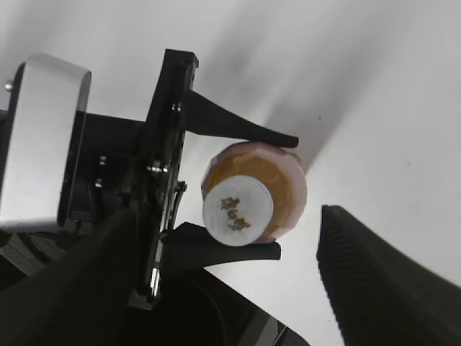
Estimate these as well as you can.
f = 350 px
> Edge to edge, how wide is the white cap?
3.2cm
